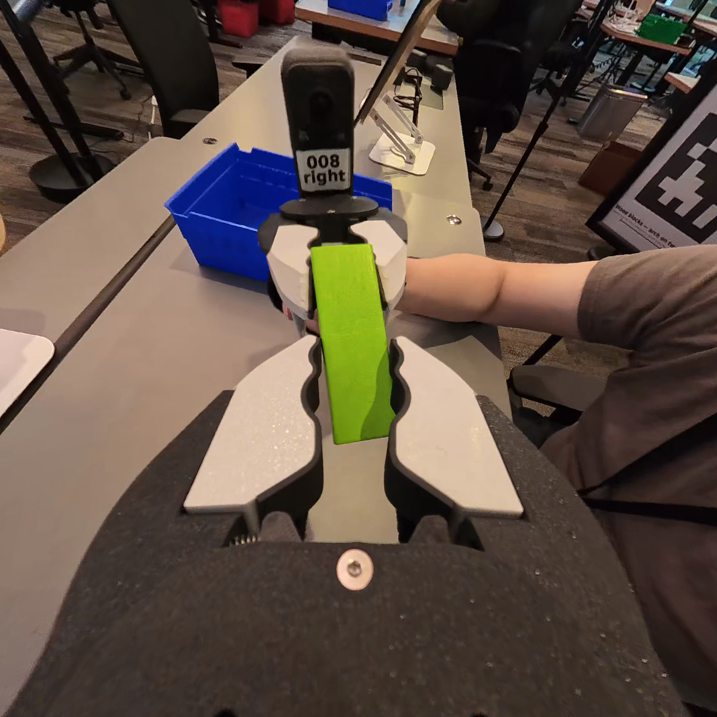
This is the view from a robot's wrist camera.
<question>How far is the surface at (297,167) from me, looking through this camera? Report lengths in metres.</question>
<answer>It's 0.225 metres away.</answer>
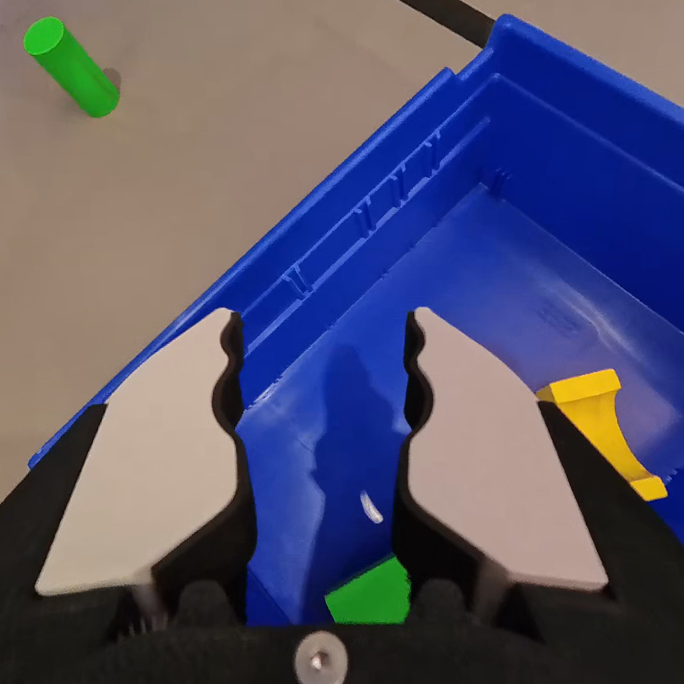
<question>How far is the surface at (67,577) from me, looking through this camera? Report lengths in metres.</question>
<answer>It's 0.061 metres away.</answer>
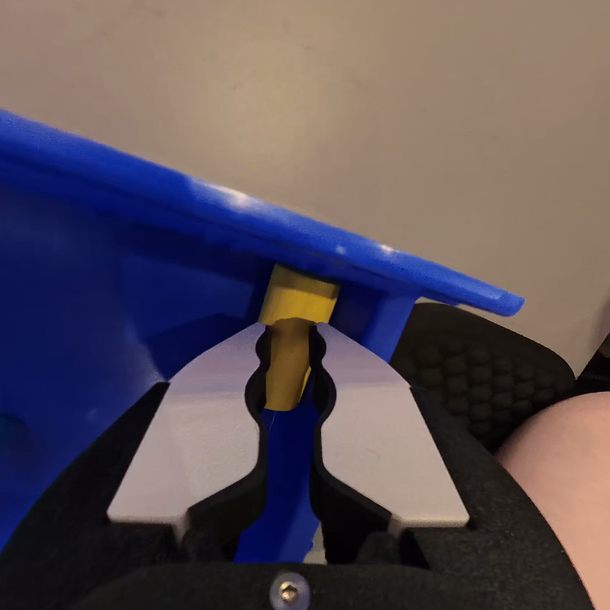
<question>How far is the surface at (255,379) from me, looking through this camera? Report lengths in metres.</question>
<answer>It's 0.096 metres away.</answer>
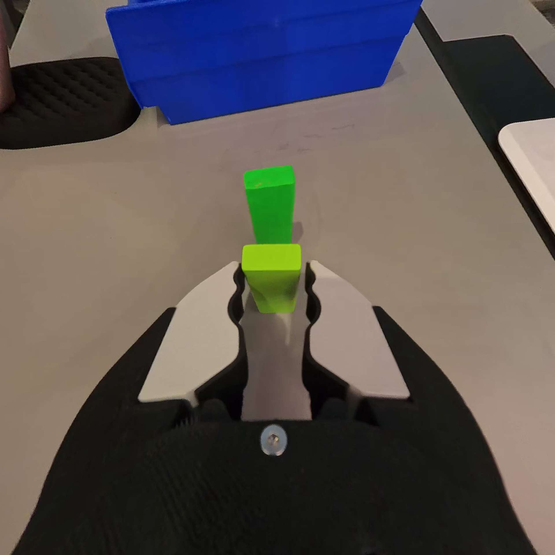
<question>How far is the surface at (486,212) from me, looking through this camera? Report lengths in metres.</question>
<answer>It's 0.226 metres away.</answer>
